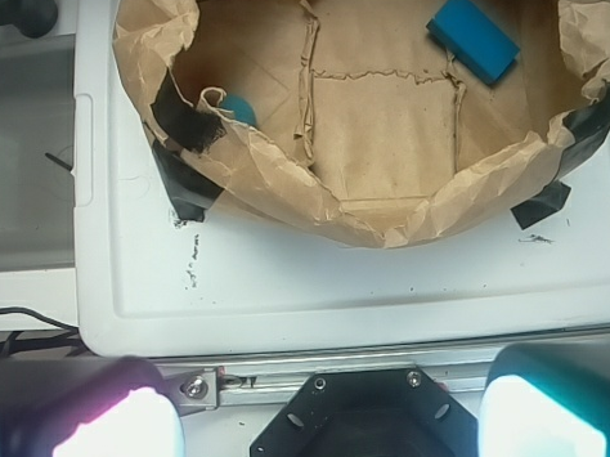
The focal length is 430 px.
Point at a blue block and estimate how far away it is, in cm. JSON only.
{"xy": [479, 44], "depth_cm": 28.9}
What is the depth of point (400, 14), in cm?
31.0
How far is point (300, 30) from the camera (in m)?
0.308
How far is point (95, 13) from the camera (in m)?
0.338
